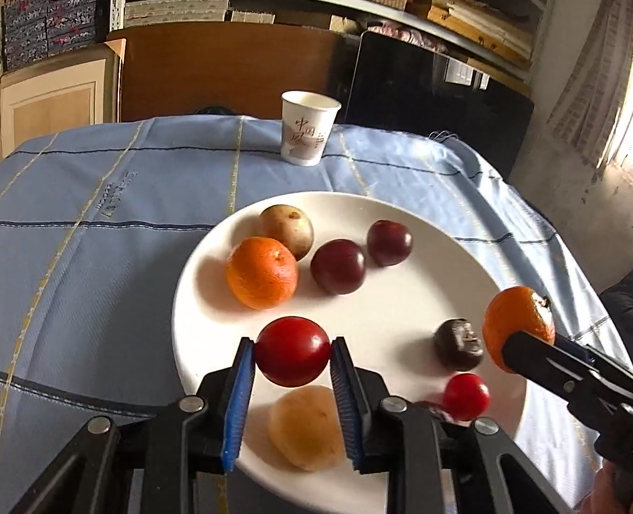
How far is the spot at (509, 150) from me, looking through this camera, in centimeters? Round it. 129 centimeters, roughly.
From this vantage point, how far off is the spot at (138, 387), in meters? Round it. About 0.15 meters.
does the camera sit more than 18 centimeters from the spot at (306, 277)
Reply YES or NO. YES
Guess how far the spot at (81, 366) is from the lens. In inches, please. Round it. About 6 inches from the camera.
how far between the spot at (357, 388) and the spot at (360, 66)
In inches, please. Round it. It comes to 46 inches.
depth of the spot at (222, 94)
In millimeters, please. The spot at (222, 94) sits about 996 millimeters away.
